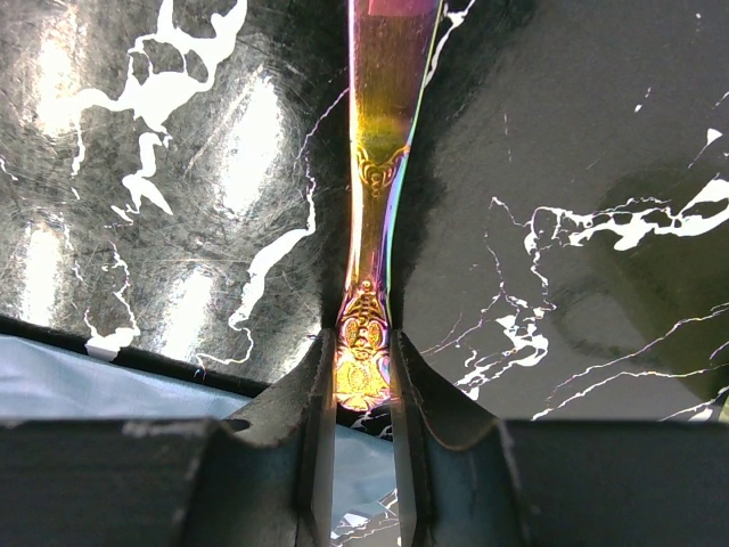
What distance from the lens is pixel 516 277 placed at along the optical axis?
0.137 metres

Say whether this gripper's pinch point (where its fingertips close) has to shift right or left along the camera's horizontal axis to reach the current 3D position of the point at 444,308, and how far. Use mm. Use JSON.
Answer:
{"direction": "right", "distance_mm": 26}

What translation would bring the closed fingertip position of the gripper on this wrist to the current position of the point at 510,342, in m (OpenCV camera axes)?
(0.052, 0.003, 0.009)

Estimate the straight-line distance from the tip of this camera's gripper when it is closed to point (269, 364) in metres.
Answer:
0.039

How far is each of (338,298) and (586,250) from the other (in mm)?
75

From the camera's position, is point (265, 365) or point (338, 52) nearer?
point (338, 52)

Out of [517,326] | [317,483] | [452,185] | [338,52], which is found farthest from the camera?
[517,326]

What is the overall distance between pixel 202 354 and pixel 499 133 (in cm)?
12.2

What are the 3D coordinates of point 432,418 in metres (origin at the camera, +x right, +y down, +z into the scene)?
(0.011, 0.024, 0.075)

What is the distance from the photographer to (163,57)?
93mm

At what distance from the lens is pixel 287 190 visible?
0.378 feet

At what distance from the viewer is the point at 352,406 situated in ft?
0.509

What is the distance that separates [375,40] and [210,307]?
0.308 ft

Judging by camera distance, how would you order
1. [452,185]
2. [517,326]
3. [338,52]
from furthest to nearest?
[517,326], [452,185], [338,52]

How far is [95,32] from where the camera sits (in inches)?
3.52

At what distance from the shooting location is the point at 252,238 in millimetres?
125

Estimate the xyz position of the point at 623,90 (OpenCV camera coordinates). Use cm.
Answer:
(5.7, -4.2, 9.9)

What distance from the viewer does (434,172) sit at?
0.112 m

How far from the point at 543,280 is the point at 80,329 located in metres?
0.153

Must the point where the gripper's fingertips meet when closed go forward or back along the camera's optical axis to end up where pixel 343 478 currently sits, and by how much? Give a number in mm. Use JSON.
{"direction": "forward", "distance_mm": 70}

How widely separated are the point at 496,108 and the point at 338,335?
0.078 metres

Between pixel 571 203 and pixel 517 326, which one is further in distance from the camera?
pixel 517 326

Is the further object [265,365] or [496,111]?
[265,365]

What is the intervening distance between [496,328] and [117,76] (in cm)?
12.9

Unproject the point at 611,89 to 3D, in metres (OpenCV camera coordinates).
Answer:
(0.054, -0.042, 0.099)

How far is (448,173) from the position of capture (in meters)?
0.113

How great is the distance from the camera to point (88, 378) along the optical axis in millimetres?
161
